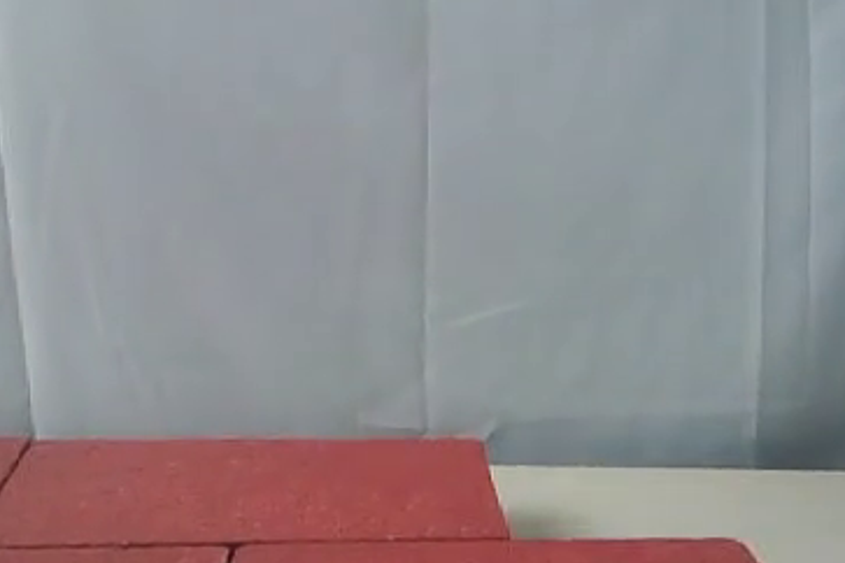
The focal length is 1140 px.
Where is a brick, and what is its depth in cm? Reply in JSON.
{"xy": [77, 494], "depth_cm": 54.1}
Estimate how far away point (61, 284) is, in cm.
69.4
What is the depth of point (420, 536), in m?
0.520
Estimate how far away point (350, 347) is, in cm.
71.8
